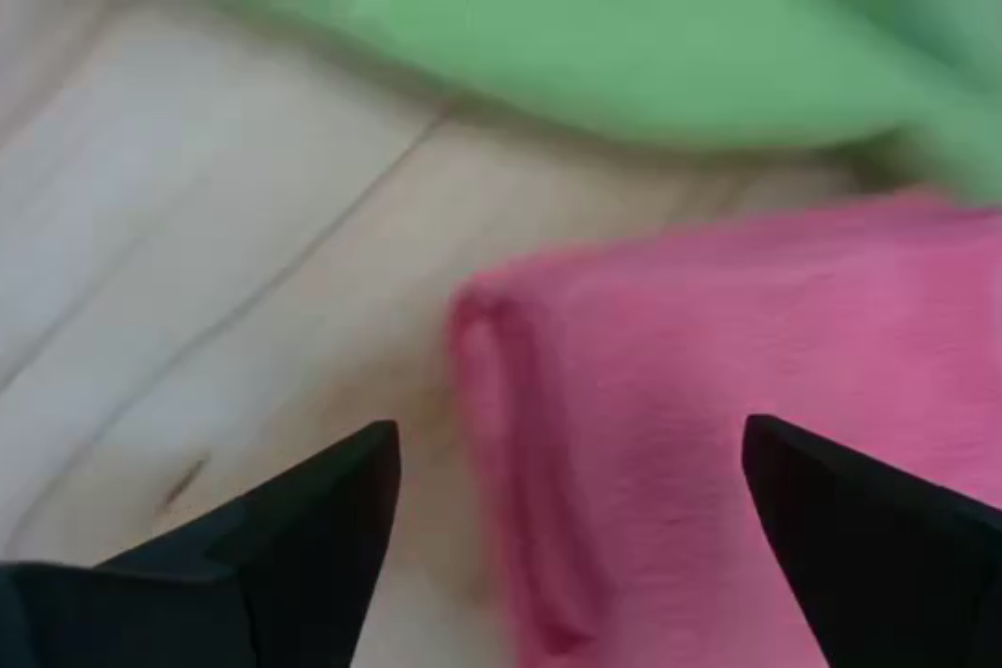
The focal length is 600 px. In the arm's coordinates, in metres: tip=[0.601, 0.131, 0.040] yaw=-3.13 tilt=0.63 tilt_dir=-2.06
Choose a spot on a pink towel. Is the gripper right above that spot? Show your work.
Pink towel: at (819, 318)
Where the gripper would land: (559, 445)
Gap right in the picture ≈ 0.060 m
Gap up in the picture ≈ 0.027 m
Picture right, in the arm's axes = (cos(yaw), sin(yaw)) = (cos(-3.13), sin(-3.13)) = (-1.000, -0.012)
Picture up, in the arm's axes = (-sin(yaw), cos(yaw)) = (0.012, -1.000)
Move = gap right × picture right + gap up × picture up = 0.060 × (-1.000, -0.012) + 0.027 × (0.012, -1.000) = (-0.060, -0.028) m
Target = tip + move = (0.601, 0.131) + (-0.060, -0.028) = (0.541, 0.103) m
Length of the move = √((-0.060)² + (-0.028)²) = 0.066 m
Lined up (within 0.02 m)? 0.066 ≥ 0.02, so no
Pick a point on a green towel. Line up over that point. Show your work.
Green towel: at (906, 80)
Where the gripper would land: (559, 445)
Gap right in the picture ≈ 0.107 m
Gap up in the picture ≈ 0.101 m
Picture right, in the arm's axes = (cos(yaw), sin(yaw)) = (cos(-3.13), sin(-3.13)) = (-1.000, -0.012)
Picture up, in the arm's axes = (-sin(yaw), cos(yaw)) = (0.012, -1.000)
Move = gap right × picture right + gap up × picture up = 0.107 × (-1.000, -0.012) + 0.101 × (0.012, -1.000) = (-0.106, -0.102) m
Target = tip + move = (0.601, 0.131) + (-0.106, -0.102) = (0.495, 0.029) m
Length of the move = √((-0.106)² + (-0.102)²) = 0.147 m
Lined up to begin with (within 0.02 m)? 0.147 ≥ 0.02, so no
